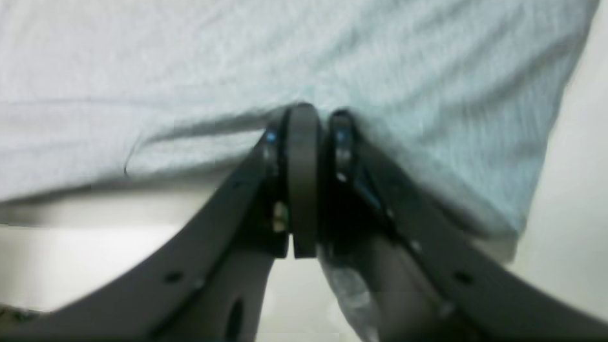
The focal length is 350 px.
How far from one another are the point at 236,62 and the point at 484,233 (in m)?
0.198

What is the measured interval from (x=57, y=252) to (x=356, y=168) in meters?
0.340

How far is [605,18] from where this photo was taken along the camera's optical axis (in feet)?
0.581

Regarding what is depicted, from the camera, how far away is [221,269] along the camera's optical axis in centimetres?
6.4

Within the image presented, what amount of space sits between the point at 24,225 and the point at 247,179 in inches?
14.37

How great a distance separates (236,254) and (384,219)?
0.031m

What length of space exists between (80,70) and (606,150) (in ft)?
1.299

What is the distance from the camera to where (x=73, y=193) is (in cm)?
33.2

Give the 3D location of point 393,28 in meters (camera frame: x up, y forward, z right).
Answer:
(0.095, 0.225, 0.059)

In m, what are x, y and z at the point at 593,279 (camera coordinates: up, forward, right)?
(-0.056, 0.171, 0.150)

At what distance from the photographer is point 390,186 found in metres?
0.084

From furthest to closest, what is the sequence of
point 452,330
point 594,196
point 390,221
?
1. point 594,196
2. point 390,221
3. point 452,330

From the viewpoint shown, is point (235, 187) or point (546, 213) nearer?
point (235, 187)

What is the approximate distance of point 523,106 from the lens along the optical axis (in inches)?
7.09

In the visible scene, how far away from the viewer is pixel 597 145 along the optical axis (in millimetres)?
175

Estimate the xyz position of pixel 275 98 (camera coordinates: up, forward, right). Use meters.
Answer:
(0.049, 0.237, -0.018)

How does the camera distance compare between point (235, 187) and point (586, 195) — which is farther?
point (586, 195)

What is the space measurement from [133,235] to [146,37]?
162mm

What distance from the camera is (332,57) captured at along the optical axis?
0.238m

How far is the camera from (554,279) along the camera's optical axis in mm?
179

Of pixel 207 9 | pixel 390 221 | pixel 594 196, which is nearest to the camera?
pixel 390 221

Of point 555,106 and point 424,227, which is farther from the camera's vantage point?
point 555,106

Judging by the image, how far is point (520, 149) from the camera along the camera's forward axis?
179 millimetres
